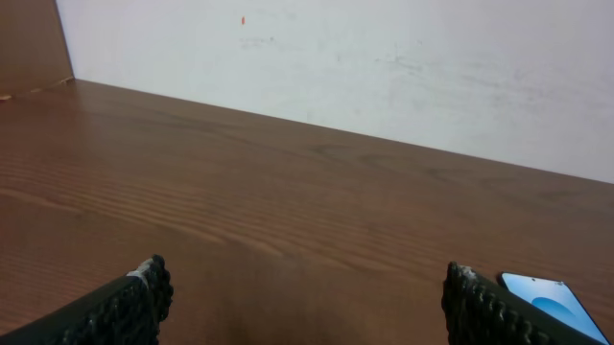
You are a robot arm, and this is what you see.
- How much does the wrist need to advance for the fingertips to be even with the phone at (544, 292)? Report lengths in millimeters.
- 160 mm
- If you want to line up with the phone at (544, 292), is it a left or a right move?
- Right
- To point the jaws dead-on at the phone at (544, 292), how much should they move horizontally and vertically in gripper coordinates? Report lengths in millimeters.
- 242 mm to the right and 178 mm down
